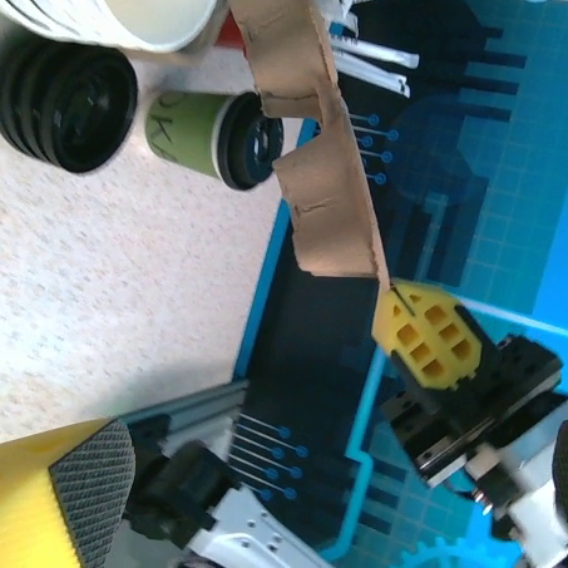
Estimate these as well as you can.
Input: Would telling the robot to swing its gripper leftward in the camera frame send it toward it or away from it, with respect to the dark lid at (251, 136)?
Output: Toward it.
Input: If you rotated this photo by 180 degrees, would the brown cup carrier at (273, 6) be the lower of the two, compared with the dark lid at (251, 136)?
Output: Yes.
